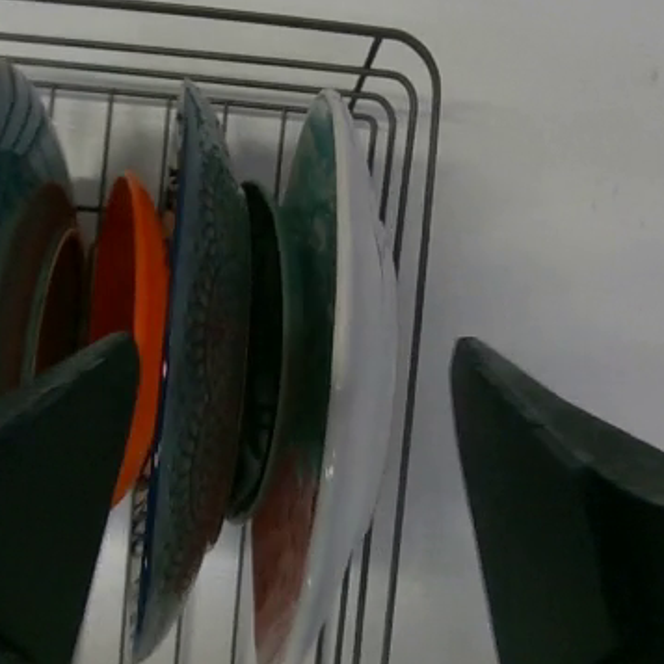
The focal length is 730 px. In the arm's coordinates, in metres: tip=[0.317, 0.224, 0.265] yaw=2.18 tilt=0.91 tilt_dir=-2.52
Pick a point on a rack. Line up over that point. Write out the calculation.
Rack: at (106, 60)
Going straight down, the gripper lands at: (322, 311)
Gap right in the image ≈ -0.117 m
Gap up in the image ≈ 0.135 m
Image right, in the arm's axes = (cos(yaw), sin(yaw)) = (cos(2.18), sin(2.18)) = (-0.572, 0.820)
Image up, in the arm's axes = (-sin(yaw), cos(yaw)) = (-0.820, -0.572)
Move = gap right · image right + gap up · image up = -0.117 · (-0.572, 0.820) + 0.135 · (-0.820, -0.572) = (-0.044, -0.173) m
Goal = tip + move = (0.317, 0.224) + (-0.044, -0.173) = (0.273, 0.051) m
Length of the move = √((-0.044)² + (-0.173)²) = 0.179 m
Lined up to begin with (within 0.02 m)? 0.179 ≥ 0.02, so no
